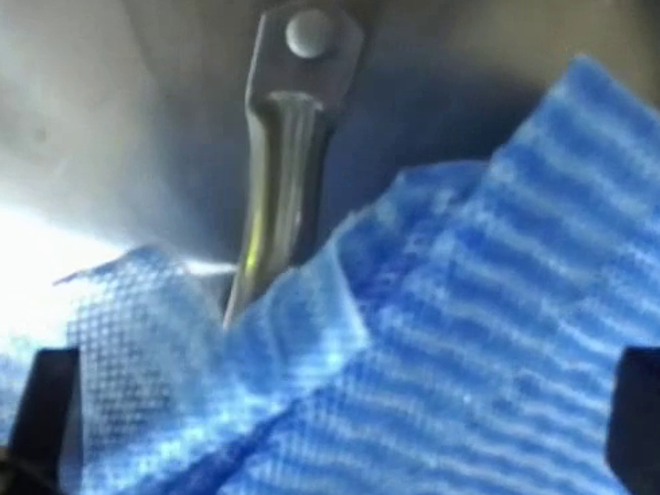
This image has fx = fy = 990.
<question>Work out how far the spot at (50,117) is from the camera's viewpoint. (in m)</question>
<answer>0.189 meters</answer>
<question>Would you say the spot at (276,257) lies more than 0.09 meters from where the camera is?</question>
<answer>yes</answer>
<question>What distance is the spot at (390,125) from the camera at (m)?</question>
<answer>0.187 meters</answer>
